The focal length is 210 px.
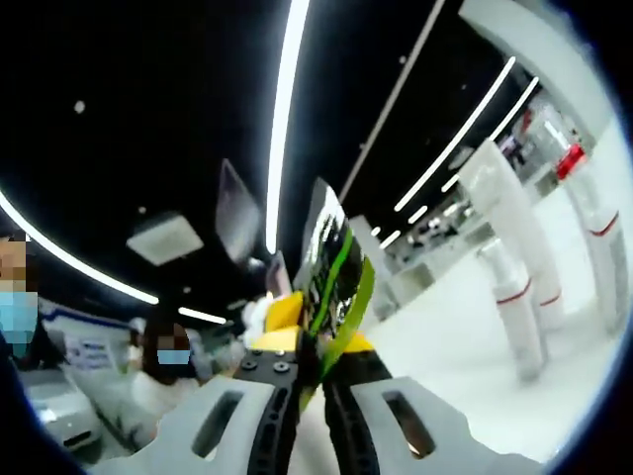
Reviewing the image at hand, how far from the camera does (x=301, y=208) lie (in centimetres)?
402.5

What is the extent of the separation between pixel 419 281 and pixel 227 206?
2.965 meters

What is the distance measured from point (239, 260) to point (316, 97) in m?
2.080

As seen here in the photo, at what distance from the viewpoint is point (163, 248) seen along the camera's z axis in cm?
258.5

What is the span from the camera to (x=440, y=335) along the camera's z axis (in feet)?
0.912

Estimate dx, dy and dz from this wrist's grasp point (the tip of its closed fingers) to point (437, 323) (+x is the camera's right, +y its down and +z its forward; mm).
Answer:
(237, 115, 213)

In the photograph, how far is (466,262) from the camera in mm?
666

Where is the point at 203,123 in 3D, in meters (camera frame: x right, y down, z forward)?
(-1.174, -1.224, 1.788)

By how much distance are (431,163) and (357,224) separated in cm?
225.2

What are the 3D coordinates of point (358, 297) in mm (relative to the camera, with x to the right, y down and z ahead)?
(17, 22, 75)

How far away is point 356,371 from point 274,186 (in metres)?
2.811

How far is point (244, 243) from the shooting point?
3.224 feet

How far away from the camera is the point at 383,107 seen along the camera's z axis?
2.444 meters

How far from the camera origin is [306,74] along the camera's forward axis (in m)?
1.761

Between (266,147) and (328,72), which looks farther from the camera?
(266,147)

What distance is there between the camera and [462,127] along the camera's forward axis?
10.016ft

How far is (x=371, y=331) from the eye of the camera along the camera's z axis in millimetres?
617

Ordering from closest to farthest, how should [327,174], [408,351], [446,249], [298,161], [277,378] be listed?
[277,378]
[408,351]
[446,249]
[298,161]
[327,174]

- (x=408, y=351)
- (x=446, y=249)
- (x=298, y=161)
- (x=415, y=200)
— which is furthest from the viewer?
(x=415, y=200)

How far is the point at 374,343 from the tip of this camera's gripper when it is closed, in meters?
0.421

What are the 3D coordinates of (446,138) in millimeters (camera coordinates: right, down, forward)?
(2855, -2127, 3466)

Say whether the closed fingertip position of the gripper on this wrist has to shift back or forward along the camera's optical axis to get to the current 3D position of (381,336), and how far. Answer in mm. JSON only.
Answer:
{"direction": "forward", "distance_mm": 364}

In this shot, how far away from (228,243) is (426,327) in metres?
1.116

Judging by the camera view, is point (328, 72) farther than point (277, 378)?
Yes

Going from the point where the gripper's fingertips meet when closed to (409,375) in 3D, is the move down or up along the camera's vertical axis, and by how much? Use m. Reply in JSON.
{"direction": "down", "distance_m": 0.133}

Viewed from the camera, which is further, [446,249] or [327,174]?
[327,174]

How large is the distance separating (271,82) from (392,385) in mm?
2381
